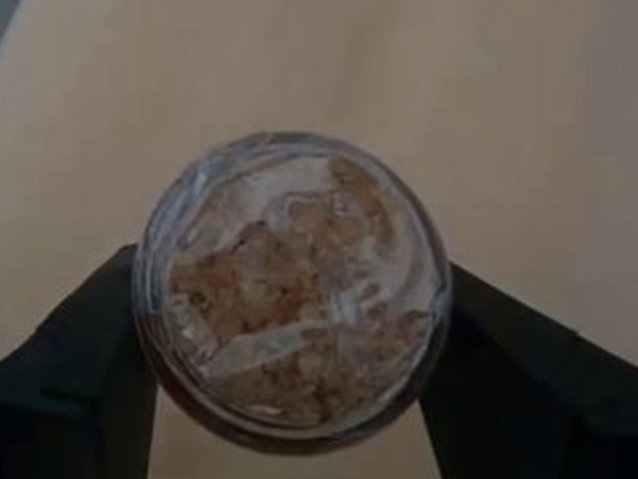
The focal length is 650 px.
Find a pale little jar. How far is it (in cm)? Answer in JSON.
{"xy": [290, 290], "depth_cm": 7.1}
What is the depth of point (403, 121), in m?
0.155
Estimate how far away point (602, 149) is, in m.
0.143
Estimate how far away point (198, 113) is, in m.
0.168
